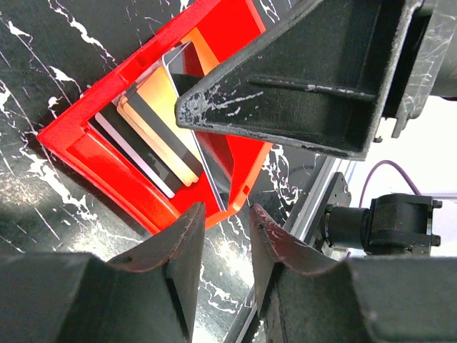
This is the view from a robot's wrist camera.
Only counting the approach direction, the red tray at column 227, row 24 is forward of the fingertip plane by 17.1 centimetres.
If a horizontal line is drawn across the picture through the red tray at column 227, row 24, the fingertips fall below it.
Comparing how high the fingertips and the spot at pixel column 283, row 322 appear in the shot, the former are higher.
